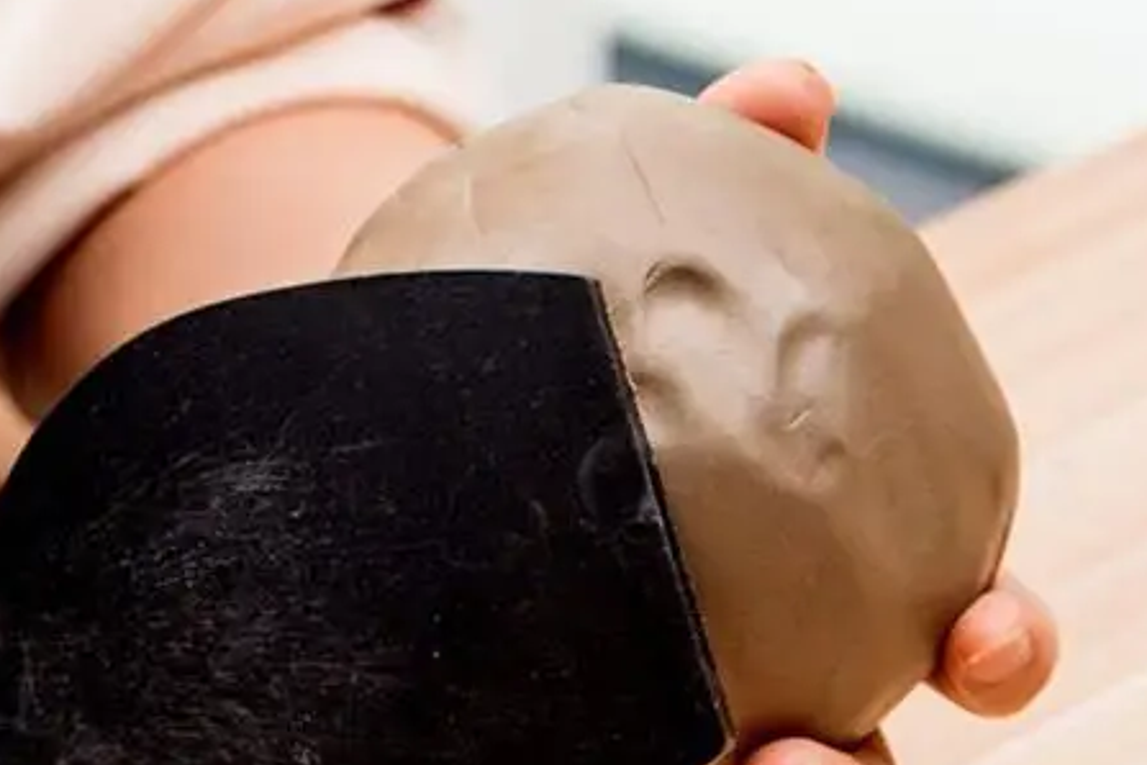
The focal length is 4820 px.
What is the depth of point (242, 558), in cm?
60.0
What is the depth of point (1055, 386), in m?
0.782
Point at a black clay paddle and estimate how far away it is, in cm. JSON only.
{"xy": [252, 630], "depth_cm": 59.9}
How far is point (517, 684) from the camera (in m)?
0.592
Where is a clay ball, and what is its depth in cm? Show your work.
Pixel: (755, 383)
Opposite edges: (555, 106), (940, 650)
Span in pixels = sqrt((940 - 555)^2 + (650 - 106)^2) = 666 px
Real span ≈ 8.4 cm
Distance from the camera = focal length * real span / span in pixels = 4820 * 8.4 / 666 = 60.8 cm
